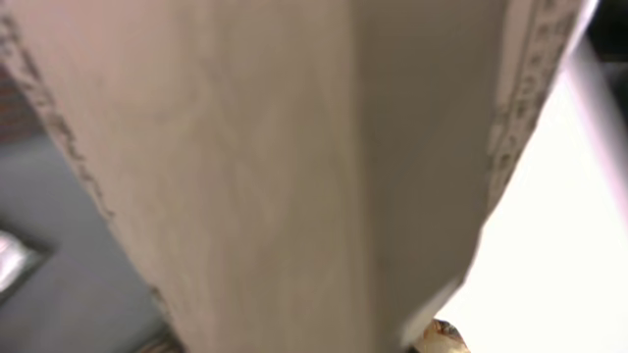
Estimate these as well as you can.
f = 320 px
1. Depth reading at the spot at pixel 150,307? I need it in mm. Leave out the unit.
331
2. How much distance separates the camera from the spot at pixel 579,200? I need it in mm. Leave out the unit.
414
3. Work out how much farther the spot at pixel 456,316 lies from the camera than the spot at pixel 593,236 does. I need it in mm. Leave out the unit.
154
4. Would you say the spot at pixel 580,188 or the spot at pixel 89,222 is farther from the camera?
spot at pixel 580,188
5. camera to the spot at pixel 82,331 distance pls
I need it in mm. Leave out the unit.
296
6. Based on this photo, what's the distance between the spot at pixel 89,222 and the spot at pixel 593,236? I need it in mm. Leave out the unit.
602
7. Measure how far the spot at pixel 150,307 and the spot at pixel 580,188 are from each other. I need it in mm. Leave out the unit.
537
